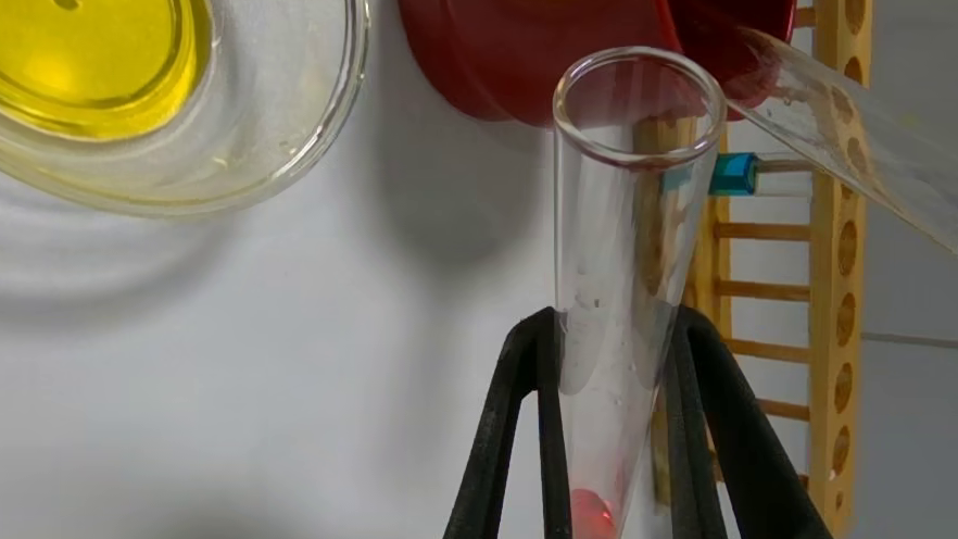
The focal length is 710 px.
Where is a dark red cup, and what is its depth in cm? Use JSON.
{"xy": [505, 17], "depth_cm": 17.7}
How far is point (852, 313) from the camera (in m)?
0.294
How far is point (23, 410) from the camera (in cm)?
14.4
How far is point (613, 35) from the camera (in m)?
0.162
